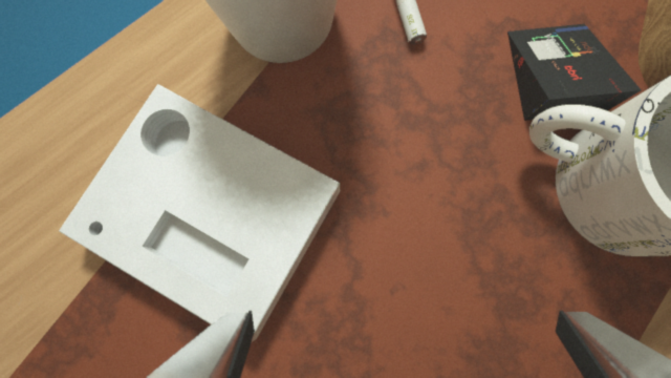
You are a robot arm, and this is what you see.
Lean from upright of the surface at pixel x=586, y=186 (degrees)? 1°.
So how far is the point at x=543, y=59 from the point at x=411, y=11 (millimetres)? 76mm.
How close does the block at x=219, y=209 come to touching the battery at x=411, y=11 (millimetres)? 93mm.
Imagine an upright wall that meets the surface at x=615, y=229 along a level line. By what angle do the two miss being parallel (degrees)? 1°.
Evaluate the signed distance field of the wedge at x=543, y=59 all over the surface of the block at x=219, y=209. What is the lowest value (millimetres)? 109mm.
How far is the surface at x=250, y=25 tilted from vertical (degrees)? 7°.
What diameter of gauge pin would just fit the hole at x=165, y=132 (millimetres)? 25mm.
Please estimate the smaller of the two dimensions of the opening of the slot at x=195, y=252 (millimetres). 20mm.
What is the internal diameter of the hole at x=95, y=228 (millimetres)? 7mm.
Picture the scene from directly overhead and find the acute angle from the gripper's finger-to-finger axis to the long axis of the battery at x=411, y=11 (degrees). 76°.
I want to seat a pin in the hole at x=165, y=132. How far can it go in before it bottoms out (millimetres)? 17mm.
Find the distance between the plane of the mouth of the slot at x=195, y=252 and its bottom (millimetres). 10mm.
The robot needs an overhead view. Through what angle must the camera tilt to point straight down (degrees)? 11°.
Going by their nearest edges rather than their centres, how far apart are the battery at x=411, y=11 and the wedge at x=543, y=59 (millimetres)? 48mm.
